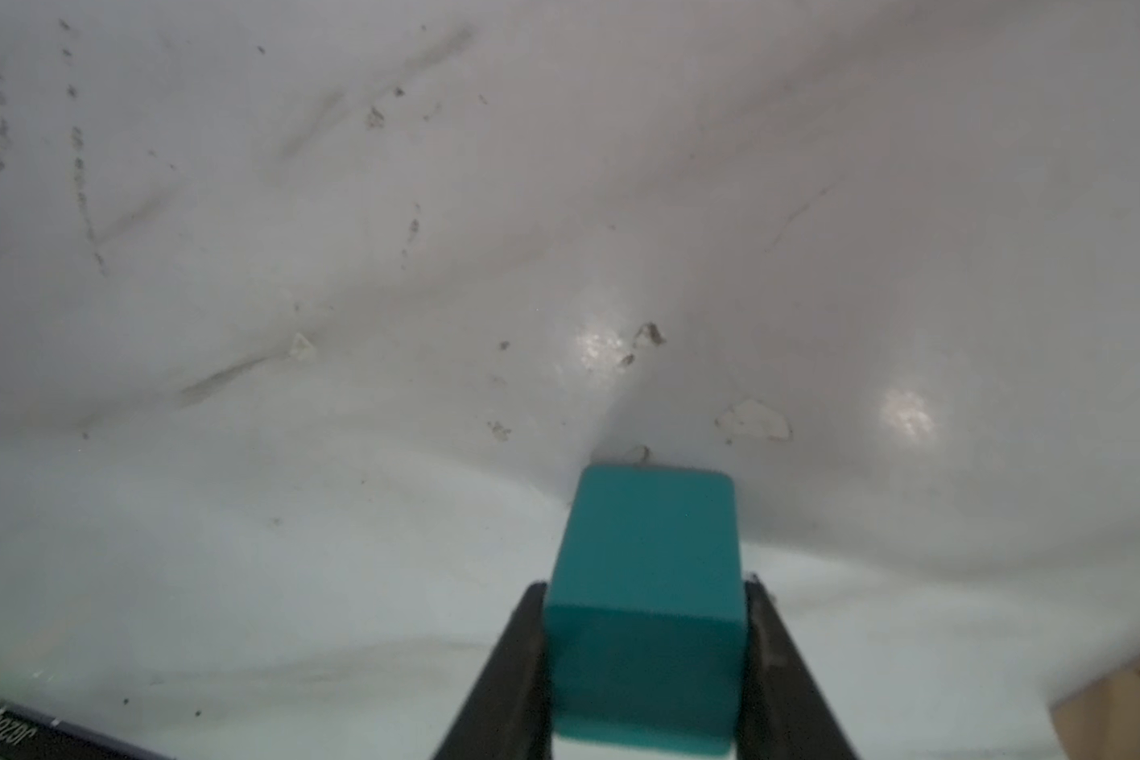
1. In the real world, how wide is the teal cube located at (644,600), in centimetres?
2.9 centimetres
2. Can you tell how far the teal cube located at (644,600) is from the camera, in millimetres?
80 millimetres
